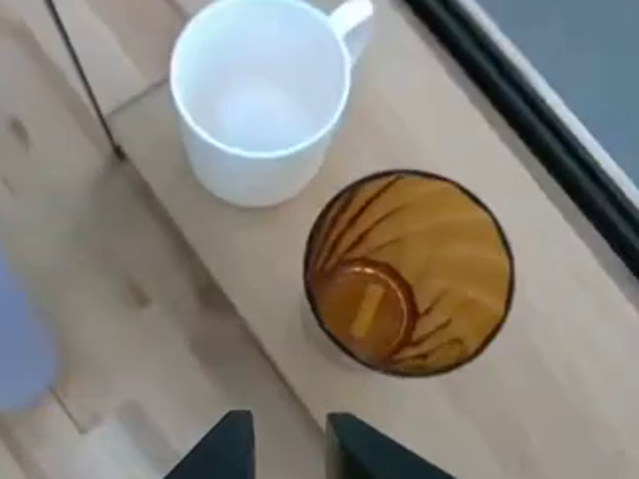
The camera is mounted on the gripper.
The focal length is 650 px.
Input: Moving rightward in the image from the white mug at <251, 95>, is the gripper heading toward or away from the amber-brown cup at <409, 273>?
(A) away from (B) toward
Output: (B)
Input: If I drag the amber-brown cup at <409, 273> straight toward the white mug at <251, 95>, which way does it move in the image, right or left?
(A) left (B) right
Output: (A)
